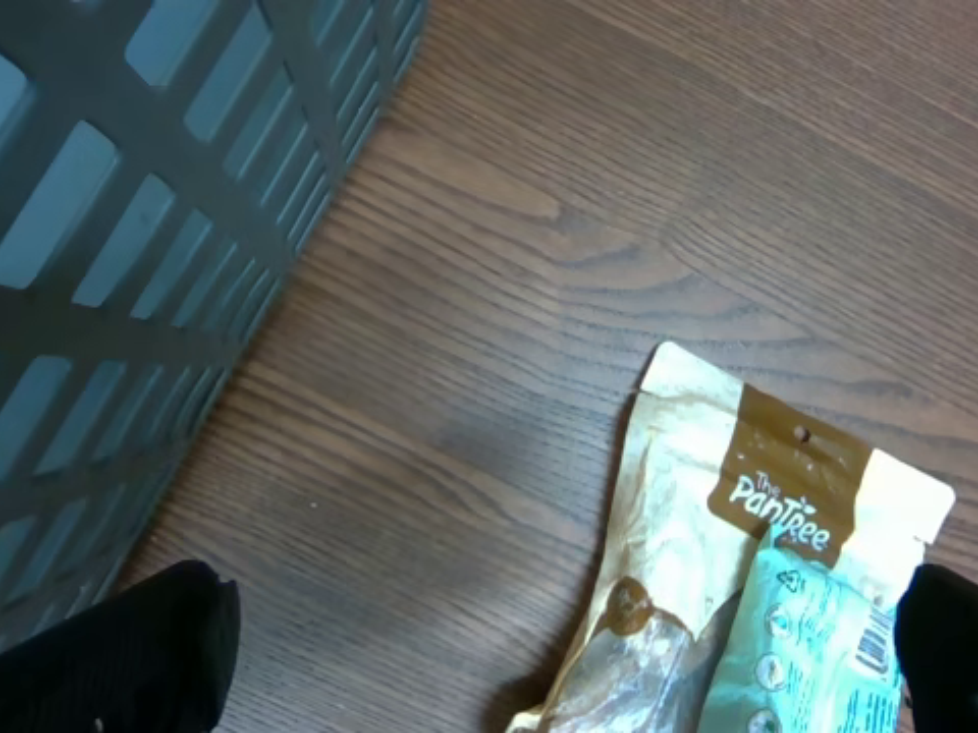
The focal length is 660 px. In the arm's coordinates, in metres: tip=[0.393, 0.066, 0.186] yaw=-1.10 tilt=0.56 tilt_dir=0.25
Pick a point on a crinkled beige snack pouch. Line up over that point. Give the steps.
Crinkled beige snack pouch: pixel (738, 471)
Where the gripper would land: (482, 485)
Offset right in the image ≈ 0.107 m
Offset up in the image ≈ 0.007 m
Image right, in the arm's axes = (cos(yaw), sin(yaw)) = (cos(-1.10), sin(-1.10)) = (0.454, -0.891)
Image up, in the arm's axes = (-sin(yaw), cos(yaw)) = (0.891, 0.454)
Move = offset right · image right + offset up · image up = 0.107 · (0.454, -0.891) + 0.007 · (0.891, 0.454) = (0.055, -0.092) m
New position = tip + move = (0.393, 0.066) + (0.055, -0.092) = (0.448, -0.026) m
Distance to move = √(0.055² + (-0.092)²) = 0.107 m
Lined up to begin with (within 0.02 m)? 0.107 ≥ 0.02, so no
